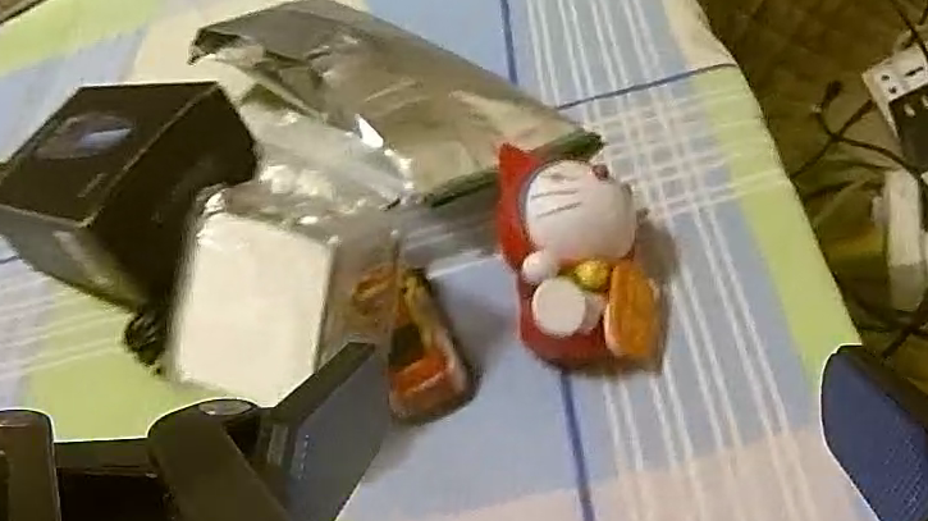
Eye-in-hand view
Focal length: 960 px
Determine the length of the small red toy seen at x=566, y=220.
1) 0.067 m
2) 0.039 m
1)
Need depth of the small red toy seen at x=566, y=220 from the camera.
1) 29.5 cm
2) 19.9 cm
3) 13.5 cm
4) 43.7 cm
1)
